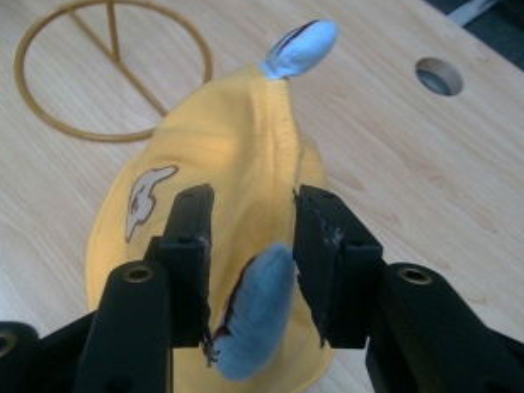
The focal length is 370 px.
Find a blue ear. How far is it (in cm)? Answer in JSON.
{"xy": [301, 50], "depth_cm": 15.5}
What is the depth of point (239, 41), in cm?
34.4
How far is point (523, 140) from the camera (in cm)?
34.0
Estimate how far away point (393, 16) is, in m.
0.39
